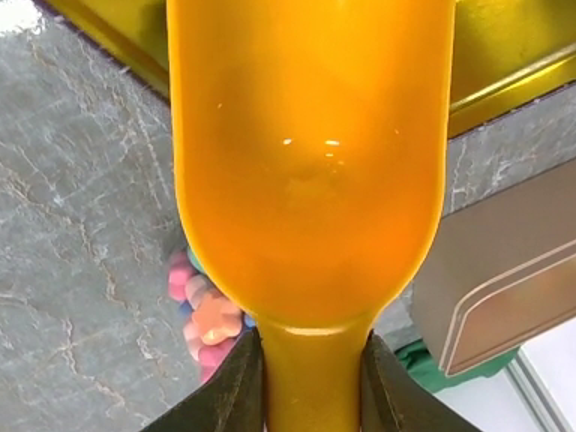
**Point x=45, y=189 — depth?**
about 22.2 centimeters

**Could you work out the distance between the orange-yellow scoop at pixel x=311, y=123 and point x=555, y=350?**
about 78.5 centimeters

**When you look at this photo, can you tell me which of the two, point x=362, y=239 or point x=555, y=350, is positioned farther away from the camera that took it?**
point x=555, y=350

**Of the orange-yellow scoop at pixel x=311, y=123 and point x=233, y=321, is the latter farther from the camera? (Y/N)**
Y

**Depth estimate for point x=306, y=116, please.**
about 11.1 centimeters

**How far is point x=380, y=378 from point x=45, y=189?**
about 16.2 centimeters

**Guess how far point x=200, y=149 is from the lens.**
about 11.5 centimeters

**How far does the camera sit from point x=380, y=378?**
about 10.7 centimeters

